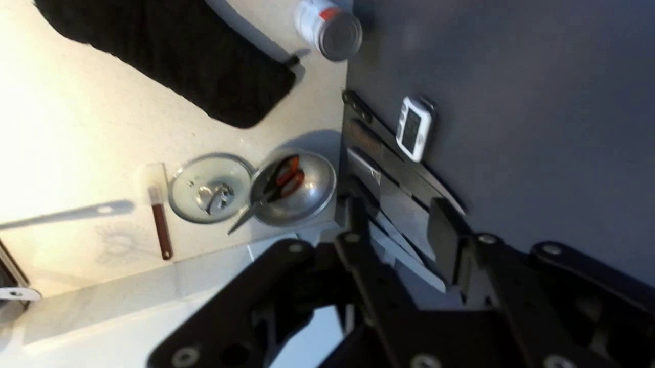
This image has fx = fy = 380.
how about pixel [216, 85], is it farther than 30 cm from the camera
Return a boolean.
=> true
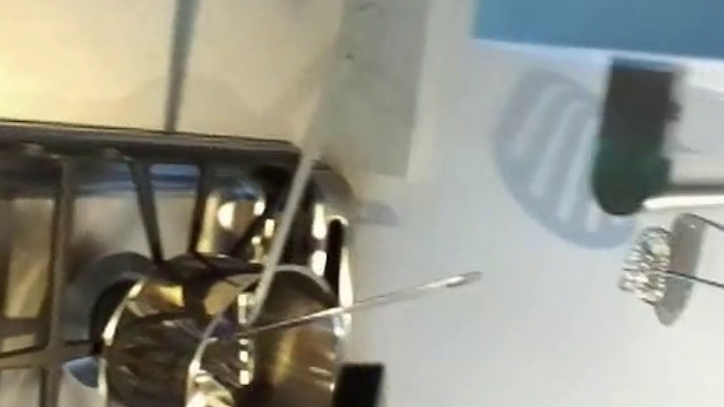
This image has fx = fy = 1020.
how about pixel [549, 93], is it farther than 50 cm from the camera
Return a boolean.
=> true
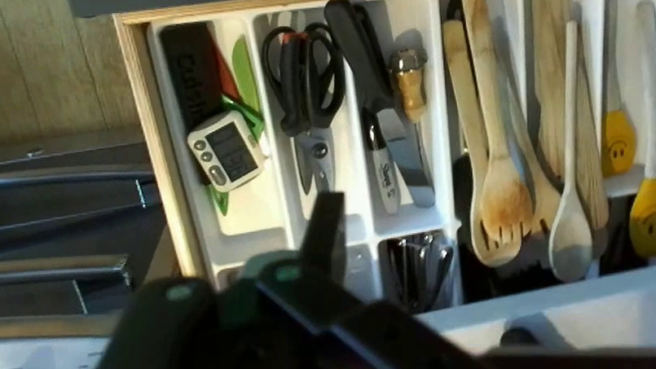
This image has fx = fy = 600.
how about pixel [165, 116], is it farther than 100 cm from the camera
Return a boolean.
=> false
